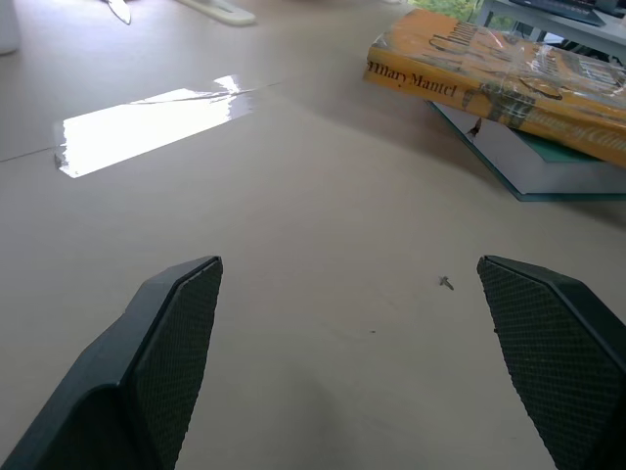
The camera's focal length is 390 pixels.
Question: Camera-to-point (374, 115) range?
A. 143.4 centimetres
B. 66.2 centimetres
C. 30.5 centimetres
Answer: C

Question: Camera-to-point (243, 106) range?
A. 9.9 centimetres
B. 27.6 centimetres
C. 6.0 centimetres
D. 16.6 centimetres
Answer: B

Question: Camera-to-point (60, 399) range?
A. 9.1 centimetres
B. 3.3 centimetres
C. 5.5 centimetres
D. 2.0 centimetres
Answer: C

